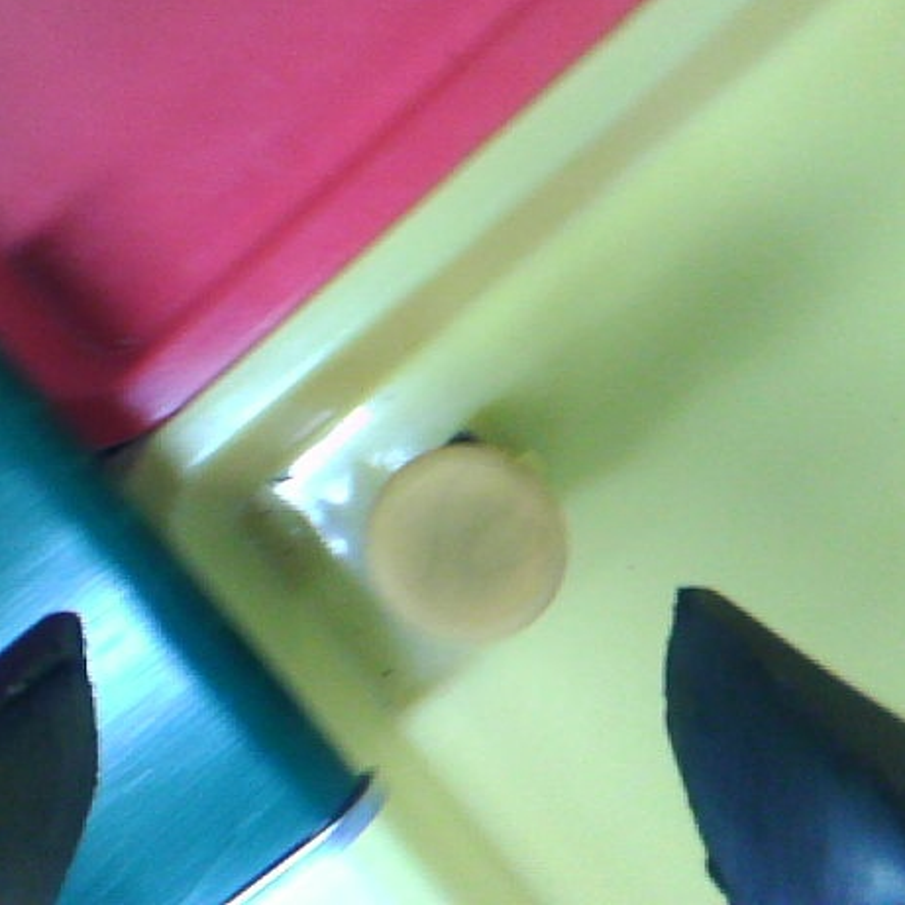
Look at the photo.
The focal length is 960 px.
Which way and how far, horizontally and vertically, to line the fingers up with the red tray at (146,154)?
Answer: 2.5 in to the left, 1.7 in up
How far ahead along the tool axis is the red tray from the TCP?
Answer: about 6.6 in
